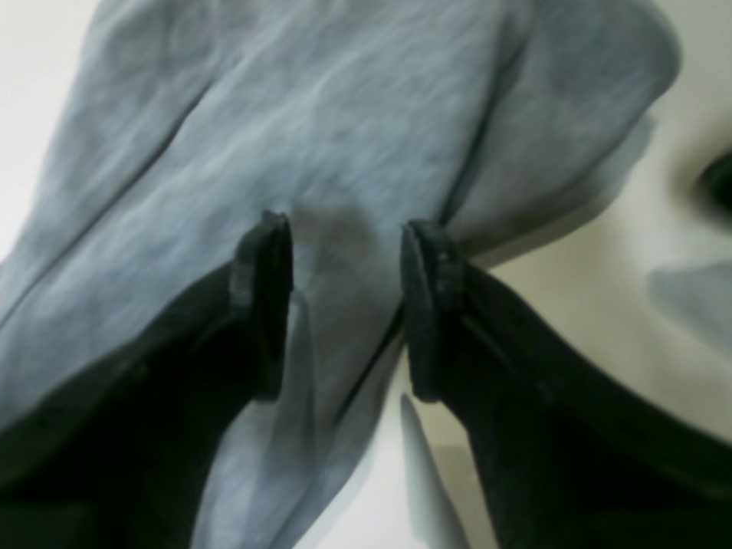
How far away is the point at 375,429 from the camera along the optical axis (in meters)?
0.159

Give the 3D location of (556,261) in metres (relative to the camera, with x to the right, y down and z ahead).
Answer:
(0.085, -0.006, 0.189)

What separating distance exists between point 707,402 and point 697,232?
0.078 meters

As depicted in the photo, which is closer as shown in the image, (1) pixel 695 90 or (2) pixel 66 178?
(2) pixel 66 178

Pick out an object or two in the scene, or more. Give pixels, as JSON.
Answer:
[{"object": "t-shirt", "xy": [313, 114]}]

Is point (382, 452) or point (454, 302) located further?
point (382, 452)

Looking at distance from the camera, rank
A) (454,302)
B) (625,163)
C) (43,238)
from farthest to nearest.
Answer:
(625,163)
(43,238)
(454,302)

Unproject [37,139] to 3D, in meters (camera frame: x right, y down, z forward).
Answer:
(-0.143, -0.058, 0.175)

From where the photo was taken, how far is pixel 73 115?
0.511 ft

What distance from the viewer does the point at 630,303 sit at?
19.1 cm

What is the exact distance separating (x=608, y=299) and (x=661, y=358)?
0.035 m

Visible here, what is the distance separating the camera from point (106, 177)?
0.505 ft

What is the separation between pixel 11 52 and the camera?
0.601 ft

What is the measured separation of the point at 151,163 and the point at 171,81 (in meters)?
0.035

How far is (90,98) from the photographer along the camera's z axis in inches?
6.18

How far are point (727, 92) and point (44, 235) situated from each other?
32.1 centimetres

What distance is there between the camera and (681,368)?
0.616 ft

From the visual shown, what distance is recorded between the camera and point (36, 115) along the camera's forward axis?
0.583ft
